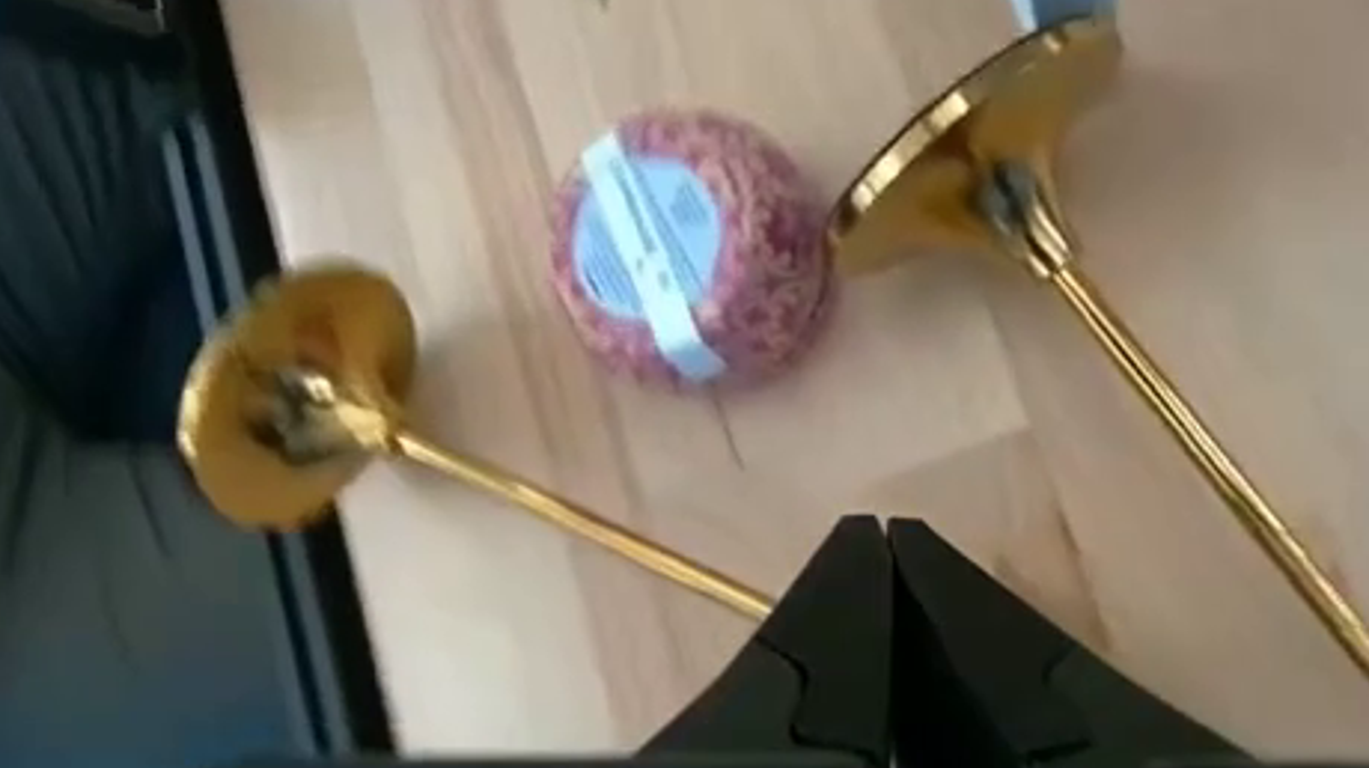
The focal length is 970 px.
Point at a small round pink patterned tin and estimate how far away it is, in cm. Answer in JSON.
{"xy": [694, 284], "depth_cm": 18.8}
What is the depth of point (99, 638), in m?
0.536
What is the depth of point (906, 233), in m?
0.175
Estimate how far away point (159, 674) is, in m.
0.526
